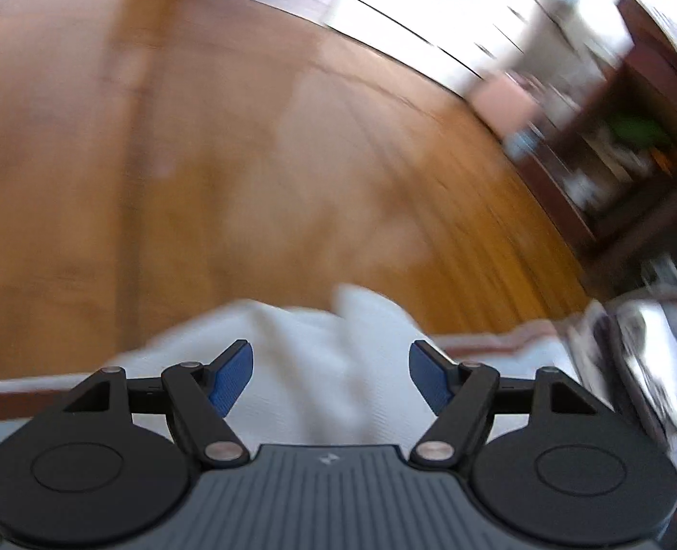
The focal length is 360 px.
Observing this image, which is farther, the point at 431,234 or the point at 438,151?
the point at 438,151

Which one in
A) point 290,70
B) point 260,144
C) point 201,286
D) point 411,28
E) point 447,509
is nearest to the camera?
point 447,509

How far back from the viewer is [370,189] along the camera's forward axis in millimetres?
400

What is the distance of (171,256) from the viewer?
21.9 centimetres

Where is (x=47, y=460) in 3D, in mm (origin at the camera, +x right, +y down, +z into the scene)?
(-58, 37, 46)

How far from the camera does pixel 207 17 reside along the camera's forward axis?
502 millimetres

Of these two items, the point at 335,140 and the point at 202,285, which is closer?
the point at 202,285

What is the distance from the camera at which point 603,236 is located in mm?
823

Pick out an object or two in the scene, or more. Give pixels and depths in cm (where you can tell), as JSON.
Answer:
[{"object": "white cloth", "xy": [323, 351]}, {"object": "pink bag", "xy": [502, 105], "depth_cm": 111.0}]

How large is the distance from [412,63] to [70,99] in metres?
1.106

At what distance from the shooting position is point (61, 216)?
7.27 inches

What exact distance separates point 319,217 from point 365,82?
1.572 ft

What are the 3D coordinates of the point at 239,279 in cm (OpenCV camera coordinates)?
(-6.7, 0.3, 23.9)

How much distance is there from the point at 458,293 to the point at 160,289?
0.296 metres

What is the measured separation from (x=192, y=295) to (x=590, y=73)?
151.8 centimetres

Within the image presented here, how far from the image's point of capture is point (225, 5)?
591 mm

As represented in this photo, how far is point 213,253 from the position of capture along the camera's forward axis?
9.43 inches

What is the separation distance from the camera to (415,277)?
350 millimetres
